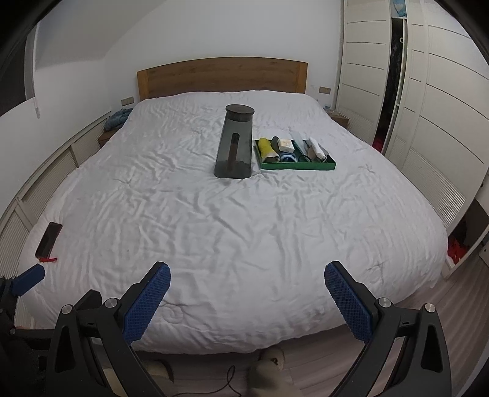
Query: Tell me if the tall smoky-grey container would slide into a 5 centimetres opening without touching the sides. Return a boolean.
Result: false
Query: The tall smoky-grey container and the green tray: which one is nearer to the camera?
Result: The tall smoky-grey container is closest.
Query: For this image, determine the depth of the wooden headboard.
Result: Around 152.0 centimetres.
